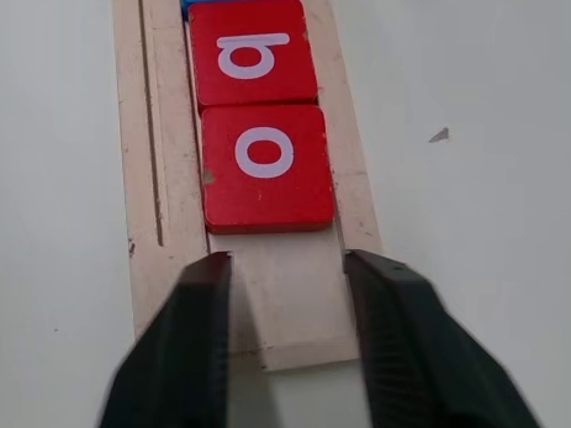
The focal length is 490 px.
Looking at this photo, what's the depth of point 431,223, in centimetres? 12.1 cm
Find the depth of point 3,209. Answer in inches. 4.2 in
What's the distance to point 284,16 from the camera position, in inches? 4.7 in
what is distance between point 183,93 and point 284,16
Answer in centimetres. 3.1 cm
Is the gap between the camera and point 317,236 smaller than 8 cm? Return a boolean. false
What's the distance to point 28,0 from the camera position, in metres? 0.121 m
